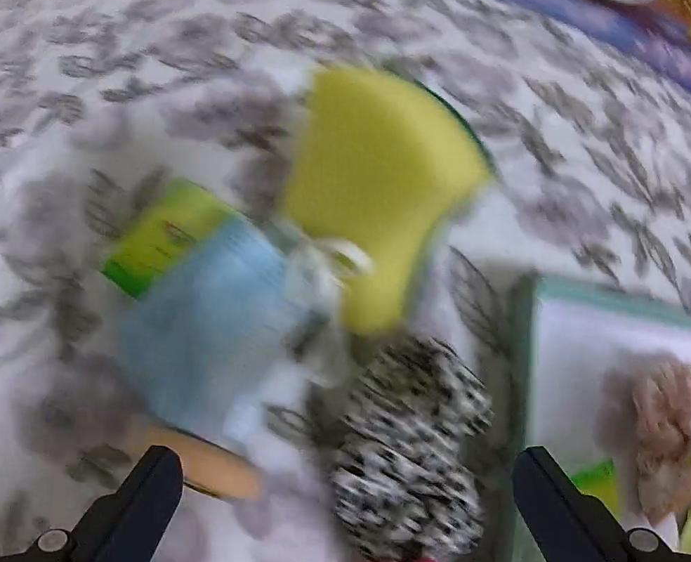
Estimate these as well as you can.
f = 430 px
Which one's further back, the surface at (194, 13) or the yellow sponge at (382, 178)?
The surface at (194, 13)
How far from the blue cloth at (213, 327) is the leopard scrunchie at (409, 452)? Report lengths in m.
0.085 m
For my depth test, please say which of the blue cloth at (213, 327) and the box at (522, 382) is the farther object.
The box
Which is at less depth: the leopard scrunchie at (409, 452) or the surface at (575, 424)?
The leopard scrunchie at (409, 452)
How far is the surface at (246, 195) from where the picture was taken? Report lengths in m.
0.226 m
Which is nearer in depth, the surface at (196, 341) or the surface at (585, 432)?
The surface at (196, 341)
